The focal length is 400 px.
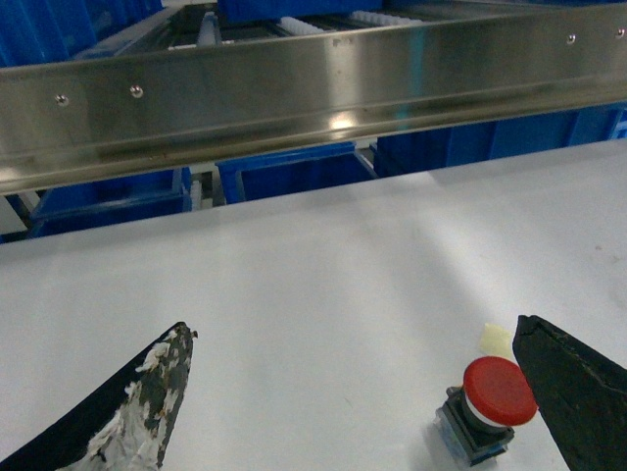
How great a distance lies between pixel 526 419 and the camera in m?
0.19

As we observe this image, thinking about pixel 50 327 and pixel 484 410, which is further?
pixel 50 327

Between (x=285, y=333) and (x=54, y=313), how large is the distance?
0.20 metres

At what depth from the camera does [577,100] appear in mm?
431

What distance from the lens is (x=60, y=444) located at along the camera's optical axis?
63 millimetres

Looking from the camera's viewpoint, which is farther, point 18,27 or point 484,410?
point 18,27

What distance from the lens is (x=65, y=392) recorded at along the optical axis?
0.944ft

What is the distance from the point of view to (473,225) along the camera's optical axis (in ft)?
1.36

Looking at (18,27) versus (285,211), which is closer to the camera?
(18,27)

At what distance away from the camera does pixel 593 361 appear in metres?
0.08

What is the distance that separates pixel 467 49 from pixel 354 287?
24.1 cm

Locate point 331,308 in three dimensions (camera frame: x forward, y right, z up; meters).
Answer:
(0.339, 0.007, -0.055)

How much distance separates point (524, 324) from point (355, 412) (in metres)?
0.20

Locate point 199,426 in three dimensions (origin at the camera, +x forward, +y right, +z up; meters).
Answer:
(0.266, -0.084, -0.123)

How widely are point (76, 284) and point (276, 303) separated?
0.624 feet

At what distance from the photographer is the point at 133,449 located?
0.237 ft

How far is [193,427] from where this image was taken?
266mm

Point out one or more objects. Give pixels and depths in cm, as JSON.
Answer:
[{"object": "red button", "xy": [497, 391], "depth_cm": 20.4}]
